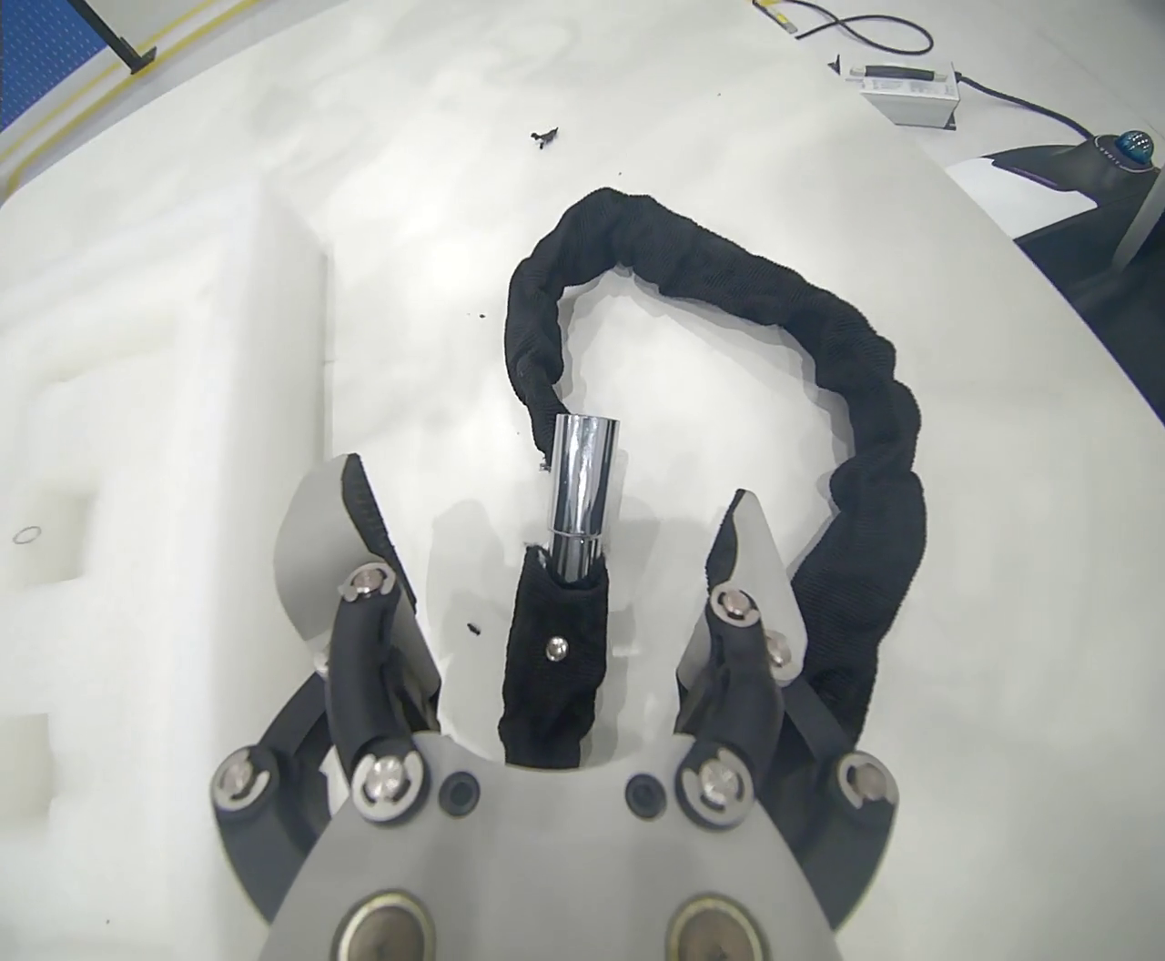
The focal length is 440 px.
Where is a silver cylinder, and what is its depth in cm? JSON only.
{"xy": [584, 441], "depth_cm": 11.8}
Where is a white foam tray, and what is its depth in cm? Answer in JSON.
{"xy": [164, 381], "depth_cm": 16.6}
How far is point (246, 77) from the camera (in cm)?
29.9
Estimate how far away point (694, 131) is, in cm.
20.7
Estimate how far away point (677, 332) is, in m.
0.17
